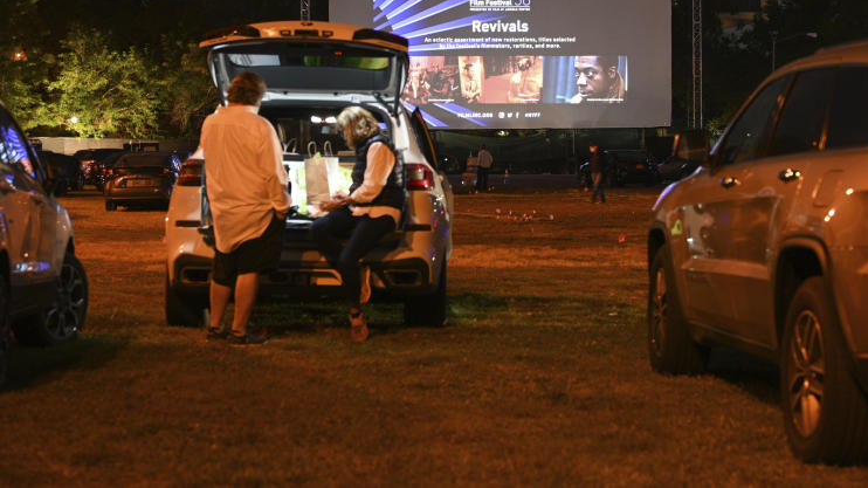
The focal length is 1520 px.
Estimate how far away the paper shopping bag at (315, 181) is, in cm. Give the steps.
Endpoints: (310, 157), (318, 206)
Real size ≈ 34.0 cm
Size in the image = √((318 − 310)² + (206 − 157)²) = 50 px
Depth = focal length × real size / size in the image = 1520 × 34.0 / 50 = 1033.6 cm
